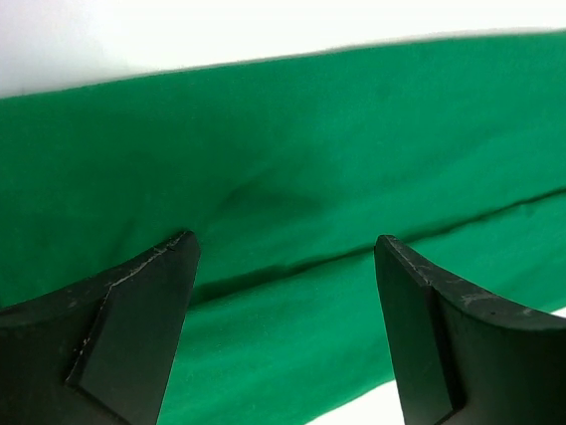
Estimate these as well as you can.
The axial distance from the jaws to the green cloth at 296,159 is 3 centimeters.
